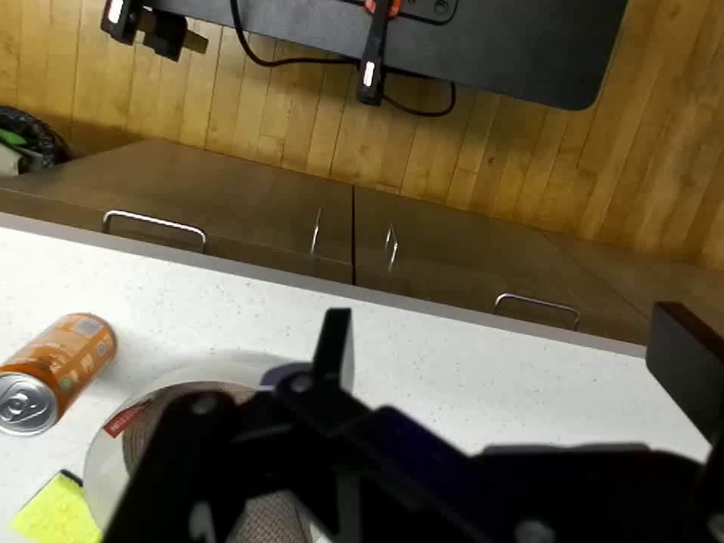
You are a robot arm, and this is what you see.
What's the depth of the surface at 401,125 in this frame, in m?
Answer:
That's 1.312 metres.
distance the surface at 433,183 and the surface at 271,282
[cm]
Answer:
Somewhere around 92.7 centimetres.
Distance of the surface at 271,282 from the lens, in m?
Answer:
About 0.496 metres.
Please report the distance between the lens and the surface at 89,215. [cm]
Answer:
Roughly 63.8 centimetres from the viewpoint.
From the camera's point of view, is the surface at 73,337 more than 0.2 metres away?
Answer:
Yes
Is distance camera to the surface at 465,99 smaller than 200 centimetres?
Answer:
Yes
